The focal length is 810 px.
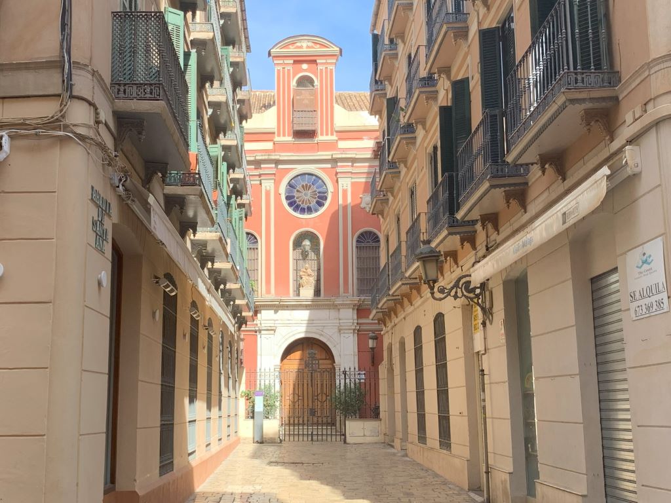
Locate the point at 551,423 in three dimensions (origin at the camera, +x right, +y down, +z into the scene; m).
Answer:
(2.50, 1.99, 9.37)

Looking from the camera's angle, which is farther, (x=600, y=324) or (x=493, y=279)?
(x=493, y=279)

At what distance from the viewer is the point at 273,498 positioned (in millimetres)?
12914

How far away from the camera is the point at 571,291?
8727 millimetres

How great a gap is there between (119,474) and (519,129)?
6036 mm

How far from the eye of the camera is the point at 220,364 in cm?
2120

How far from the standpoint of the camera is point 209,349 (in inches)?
741

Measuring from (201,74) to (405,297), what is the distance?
8.62 m

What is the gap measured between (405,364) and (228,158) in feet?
25.2

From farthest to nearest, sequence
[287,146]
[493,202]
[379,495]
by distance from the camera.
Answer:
[287,146] > [379,495] > [493,202]

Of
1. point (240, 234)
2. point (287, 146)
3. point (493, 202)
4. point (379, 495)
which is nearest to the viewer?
point (493, 202)

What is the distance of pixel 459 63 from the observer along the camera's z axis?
46.1 ft

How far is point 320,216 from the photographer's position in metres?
36.3

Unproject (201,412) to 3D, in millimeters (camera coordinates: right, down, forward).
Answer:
(-2685, 3236, 16188)

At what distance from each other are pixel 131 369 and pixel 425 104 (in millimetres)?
9350

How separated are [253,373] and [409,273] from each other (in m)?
17.6

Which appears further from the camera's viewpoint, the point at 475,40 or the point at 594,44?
the point at 475,40

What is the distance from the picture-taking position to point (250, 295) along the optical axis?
28781 mm

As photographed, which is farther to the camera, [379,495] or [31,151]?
[379,495]

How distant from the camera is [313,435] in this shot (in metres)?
29.1

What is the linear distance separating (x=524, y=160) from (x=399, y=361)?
48.1 ft

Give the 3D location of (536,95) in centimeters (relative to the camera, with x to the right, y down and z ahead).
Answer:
(220, -171, 882)

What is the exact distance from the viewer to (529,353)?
432 inches
